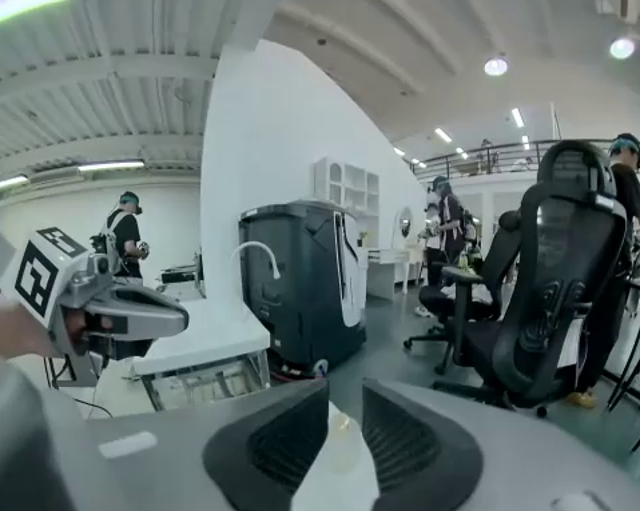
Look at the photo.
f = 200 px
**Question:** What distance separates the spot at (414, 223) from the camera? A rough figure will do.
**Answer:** 12 ft

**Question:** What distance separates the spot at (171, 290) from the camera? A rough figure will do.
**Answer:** 4 ft

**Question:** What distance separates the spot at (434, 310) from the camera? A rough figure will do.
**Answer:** 4 ft

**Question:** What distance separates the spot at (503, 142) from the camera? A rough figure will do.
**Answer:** 12 ft

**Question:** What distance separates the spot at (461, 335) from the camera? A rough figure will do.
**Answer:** 2 ft

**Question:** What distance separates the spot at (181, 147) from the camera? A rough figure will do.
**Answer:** 8 ft

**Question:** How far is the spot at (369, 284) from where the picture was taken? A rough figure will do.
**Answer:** 10 ft

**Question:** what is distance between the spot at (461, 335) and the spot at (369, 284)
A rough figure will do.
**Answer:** 8 ft

